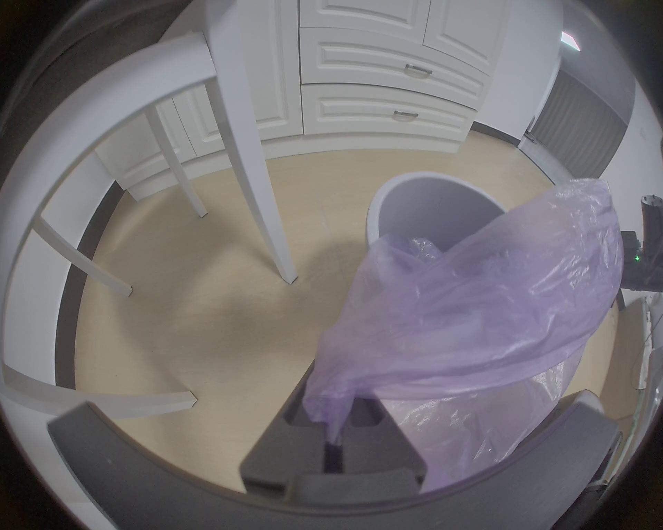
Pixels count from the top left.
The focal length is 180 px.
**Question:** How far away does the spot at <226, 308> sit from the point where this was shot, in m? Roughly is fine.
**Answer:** about 0.34 meters

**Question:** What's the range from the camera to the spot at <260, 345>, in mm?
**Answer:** about 306 millimeters

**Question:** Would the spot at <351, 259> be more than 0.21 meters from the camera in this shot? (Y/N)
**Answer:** Y

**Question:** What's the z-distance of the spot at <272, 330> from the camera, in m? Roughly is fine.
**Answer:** about 0.32 meters

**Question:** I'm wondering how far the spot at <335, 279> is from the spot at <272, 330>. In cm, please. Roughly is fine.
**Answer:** about 17 centimeters

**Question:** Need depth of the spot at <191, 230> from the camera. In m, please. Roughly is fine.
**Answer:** about 0.44 meters

